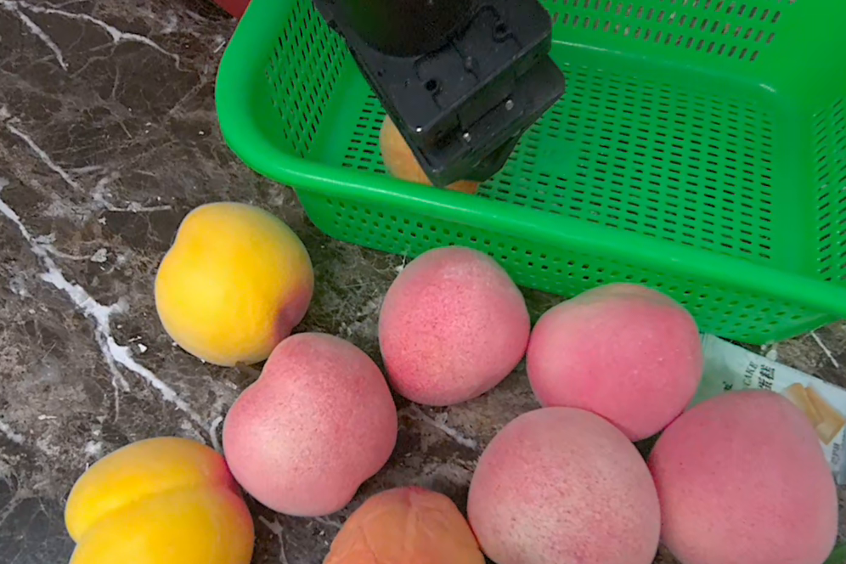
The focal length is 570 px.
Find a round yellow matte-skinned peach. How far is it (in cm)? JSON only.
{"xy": [233, 273], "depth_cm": 28.0}
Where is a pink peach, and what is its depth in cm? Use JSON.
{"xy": [561, 493], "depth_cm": 22.5}
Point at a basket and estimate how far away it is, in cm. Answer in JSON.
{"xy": [765, 160], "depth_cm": 38.4}
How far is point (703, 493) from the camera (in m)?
0.241
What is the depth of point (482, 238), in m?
0.293
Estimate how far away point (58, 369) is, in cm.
33.9
